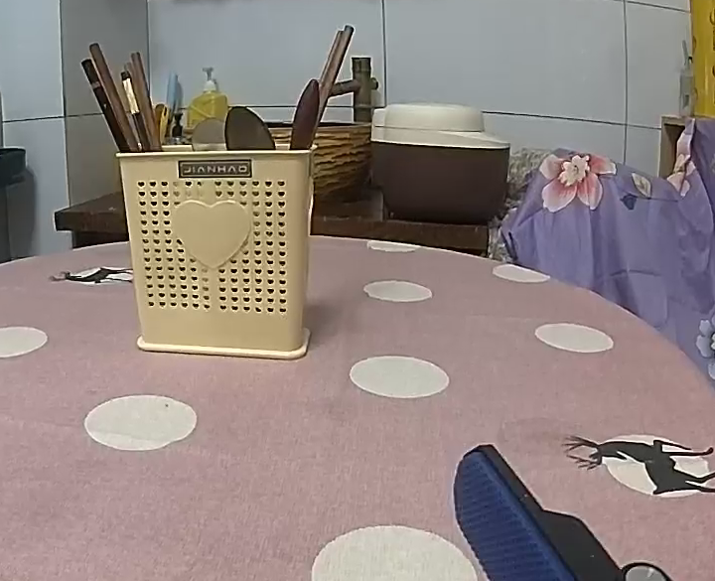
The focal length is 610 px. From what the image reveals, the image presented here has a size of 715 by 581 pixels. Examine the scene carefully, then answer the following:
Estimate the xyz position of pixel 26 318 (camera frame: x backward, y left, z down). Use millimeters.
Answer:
(-507, 305, 27)

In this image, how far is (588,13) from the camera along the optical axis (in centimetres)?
127.7

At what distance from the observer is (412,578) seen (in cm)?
24.2

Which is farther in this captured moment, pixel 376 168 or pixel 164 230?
pixel 376 168

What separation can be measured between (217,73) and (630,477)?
134.7cm

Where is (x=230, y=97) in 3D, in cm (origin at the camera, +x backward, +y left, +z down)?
(-141.2, 29.6, -47.0)

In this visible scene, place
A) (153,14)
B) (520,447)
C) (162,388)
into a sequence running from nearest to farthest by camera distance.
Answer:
(520,447) → (162,388) → (153,14)

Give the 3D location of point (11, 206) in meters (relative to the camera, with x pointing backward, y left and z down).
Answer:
(-1.124, 0.718, -0.180)

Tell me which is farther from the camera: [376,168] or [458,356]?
[376,168]

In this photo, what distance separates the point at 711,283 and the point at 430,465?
0.875 m

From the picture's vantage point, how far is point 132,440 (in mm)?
329

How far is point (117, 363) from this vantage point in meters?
0.428

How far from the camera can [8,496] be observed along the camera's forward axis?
26.1 cm

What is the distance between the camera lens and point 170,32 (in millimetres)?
1378

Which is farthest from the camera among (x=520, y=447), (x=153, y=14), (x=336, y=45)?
(x=153, y=14)

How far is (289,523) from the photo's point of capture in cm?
27.3

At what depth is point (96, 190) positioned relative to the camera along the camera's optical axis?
1.204m

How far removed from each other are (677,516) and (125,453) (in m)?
0.307

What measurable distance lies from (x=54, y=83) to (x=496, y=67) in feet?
3.195

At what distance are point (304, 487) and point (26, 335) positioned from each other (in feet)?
1.022

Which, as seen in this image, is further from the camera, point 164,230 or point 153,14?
point 153,14

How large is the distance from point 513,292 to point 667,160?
959mm

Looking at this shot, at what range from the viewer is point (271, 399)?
39.3 centimetres
